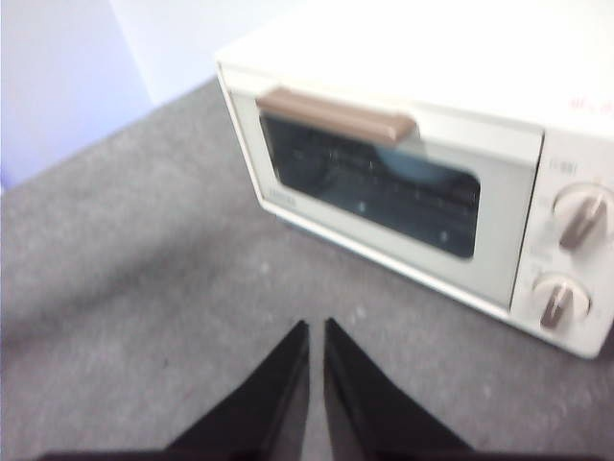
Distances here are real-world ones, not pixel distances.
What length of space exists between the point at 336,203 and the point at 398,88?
0.515ft

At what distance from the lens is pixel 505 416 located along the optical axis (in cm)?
32.3

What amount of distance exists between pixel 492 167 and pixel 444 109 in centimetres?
4.9

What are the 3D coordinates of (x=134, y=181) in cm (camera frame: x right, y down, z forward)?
(-27.4, -7.3, 66.3)

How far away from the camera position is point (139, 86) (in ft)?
3.635

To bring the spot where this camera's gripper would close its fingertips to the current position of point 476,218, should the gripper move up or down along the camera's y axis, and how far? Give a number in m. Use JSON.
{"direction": "up", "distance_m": 0.037}

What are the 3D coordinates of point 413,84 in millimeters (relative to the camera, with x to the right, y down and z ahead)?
(67, -99, 296)

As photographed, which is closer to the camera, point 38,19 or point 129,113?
point 38,19

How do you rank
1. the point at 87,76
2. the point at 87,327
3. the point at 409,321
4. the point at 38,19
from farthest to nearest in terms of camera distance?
the point at 87,76, the point at 38,19, the point at 87,327, the point at 409,321

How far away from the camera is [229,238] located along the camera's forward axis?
20.68 inches

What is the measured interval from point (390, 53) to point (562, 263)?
7.87 inches

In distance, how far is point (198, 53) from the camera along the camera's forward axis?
93.5 centimetres

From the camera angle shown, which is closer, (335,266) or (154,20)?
(335,266)

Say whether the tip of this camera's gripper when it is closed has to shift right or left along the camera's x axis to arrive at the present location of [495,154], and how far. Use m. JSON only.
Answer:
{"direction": "right", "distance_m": 0.111}

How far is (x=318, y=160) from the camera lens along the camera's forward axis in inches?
16.53

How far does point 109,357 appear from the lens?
42.2 centimetres

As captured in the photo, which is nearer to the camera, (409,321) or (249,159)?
(409,321)

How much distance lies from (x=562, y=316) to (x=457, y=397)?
100 millimetres

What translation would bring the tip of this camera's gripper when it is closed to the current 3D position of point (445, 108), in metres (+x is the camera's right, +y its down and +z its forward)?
(0.082, -0.106, 0.150)

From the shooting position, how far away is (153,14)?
94.3 centimetres

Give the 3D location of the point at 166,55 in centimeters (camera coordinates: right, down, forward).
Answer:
(-34.1, -40.0, 99.9)

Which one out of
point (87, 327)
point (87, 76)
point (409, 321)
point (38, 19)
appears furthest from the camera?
point (87, 76)

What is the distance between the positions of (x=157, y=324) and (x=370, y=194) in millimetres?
253

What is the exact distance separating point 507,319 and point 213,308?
27.8 cm

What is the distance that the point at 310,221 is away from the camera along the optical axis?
0.477 m

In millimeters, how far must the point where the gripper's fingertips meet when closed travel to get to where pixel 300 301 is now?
315

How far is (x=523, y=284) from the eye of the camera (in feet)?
1.042
